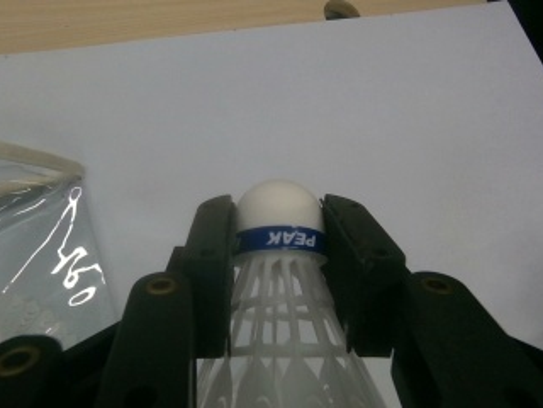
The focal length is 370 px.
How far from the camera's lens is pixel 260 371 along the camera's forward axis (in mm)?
70

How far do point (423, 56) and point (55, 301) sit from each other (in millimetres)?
444

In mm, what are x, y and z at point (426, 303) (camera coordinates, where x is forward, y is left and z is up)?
(69, -28, -18)

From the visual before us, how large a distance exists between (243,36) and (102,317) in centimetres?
28.0

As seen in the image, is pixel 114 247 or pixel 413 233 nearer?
pixel 114 247

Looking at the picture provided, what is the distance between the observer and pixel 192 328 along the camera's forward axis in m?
0.060

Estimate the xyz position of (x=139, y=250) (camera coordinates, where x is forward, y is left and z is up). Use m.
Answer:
(0.270, 0.100, -0.035)

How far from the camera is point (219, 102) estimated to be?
1.073 feet

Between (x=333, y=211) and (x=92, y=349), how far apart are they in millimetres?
64

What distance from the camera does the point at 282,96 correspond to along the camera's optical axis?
1.155ft

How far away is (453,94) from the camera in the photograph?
0.434m

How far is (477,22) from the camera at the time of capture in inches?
19.11

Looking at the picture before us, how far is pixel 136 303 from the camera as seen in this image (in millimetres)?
64

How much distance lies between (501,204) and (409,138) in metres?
0.124

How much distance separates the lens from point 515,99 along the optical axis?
1.530ft

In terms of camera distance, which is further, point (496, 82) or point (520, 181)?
point (496, 82)

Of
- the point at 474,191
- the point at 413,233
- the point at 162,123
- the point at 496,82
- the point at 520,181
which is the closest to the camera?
the point at 162,123
